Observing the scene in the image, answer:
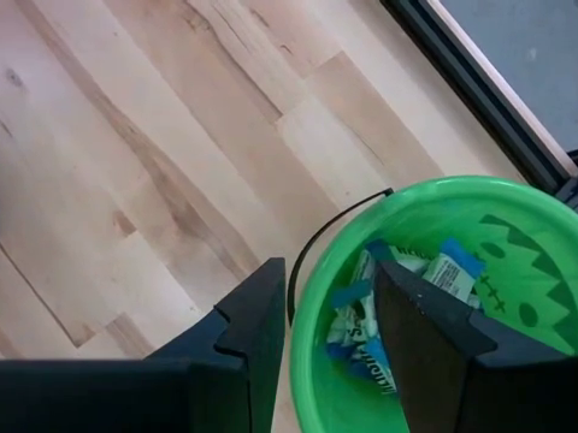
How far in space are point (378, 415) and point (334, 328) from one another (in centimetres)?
6.2

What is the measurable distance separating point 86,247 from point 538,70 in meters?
1.404

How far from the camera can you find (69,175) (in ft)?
1.005

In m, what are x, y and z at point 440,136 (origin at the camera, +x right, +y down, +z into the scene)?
(0.124, -0.066, 0.318)

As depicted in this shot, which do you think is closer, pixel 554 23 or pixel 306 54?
pixel 306 54

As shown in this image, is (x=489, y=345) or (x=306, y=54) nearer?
(x=489, y=345)

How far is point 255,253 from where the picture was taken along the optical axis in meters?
0.306

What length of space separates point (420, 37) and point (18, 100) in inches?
12.78

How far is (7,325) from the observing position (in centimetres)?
29.6

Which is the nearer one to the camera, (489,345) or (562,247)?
(489,345)

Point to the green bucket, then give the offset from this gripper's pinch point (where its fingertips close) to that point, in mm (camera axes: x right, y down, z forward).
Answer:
(485, 301), offset (123, 41, 159)

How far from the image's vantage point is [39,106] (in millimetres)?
310

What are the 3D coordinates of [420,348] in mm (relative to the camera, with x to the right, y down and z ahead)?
(25, 25, 74)

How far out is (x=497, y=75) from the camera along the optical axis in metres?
0.322

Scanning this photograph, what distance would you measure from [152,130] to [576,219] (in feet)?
0.935

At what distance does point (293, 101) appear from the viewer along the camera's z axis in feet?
1.039

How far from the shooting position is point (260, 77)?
317mm

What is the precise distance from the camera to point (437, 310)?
2.86 inches
